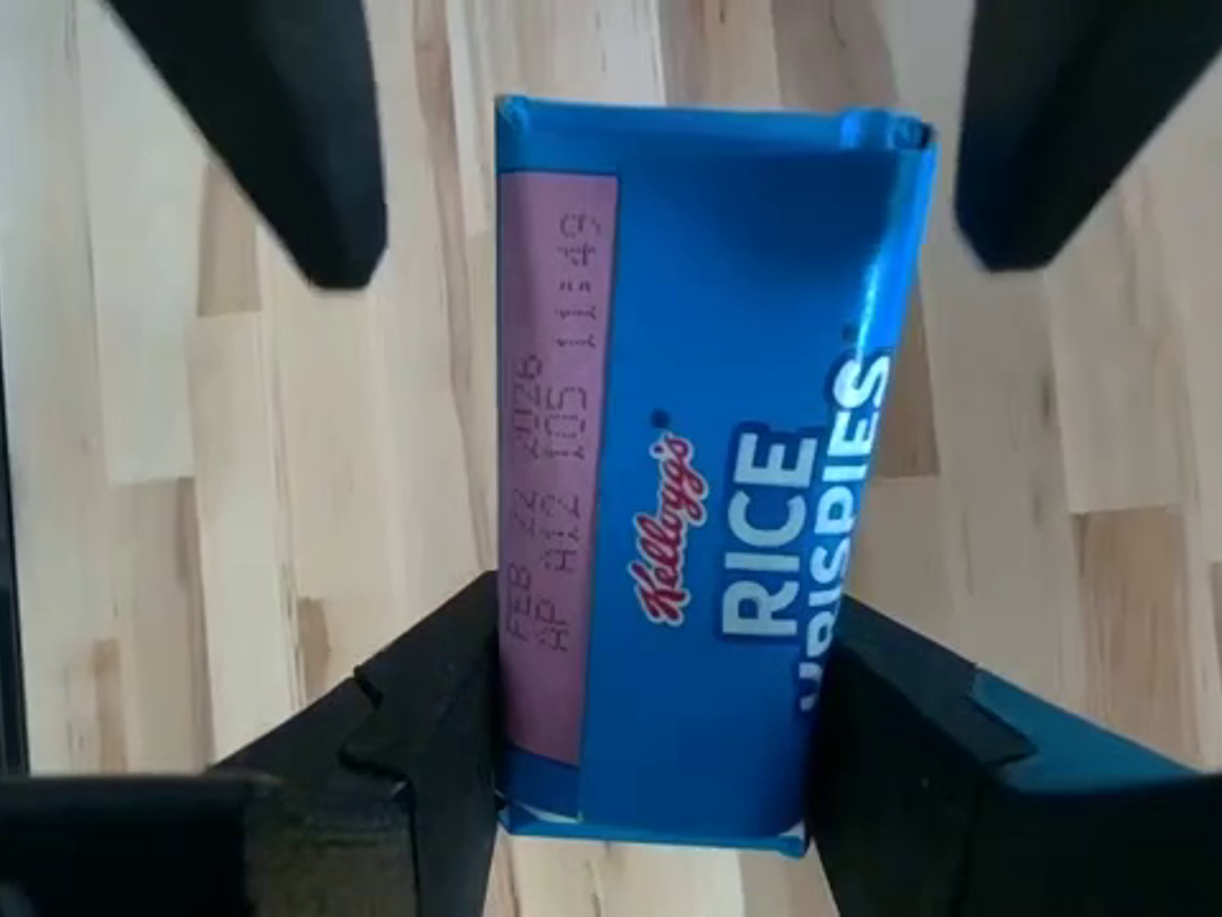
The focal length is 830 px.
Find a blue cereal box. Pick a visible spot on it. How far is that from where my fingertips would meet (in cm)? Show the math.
Where the fingertips would meet: pixel (652, 602), depth ≈ 10.9 cm
Blue cereal box: pixel (711, 230), depth ≈ 7.2 cm
Ahead = object depth - fingertip depth = 7.2 - 10.9 = -3.7 cm
Right of the fingertips ≈ 0.2 cm
Down from the fingertips ≈ -3.9 cm
Distance = √(ahead² + right² + down²) = √((-3.7)² + 0.2² + (-3.9)²) = 5.4 cm
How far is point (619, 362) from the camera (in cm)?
7.5
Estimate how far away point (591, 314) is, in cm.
7.5
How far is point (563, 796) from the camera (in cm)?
8.4
